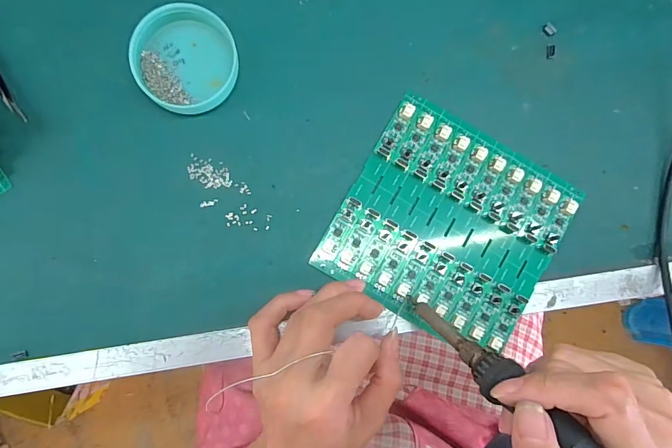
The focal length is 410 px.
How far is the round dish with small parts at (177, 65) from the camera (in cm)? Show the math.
Edges: (183, 2), (183, 115)
Physical size ≈ 7.3 cm
Apparent size = 115 - 2 = 113 px
Depth = focal length * physical size / apparent size = 410 * 7.3 / 113 = 26.5 cm
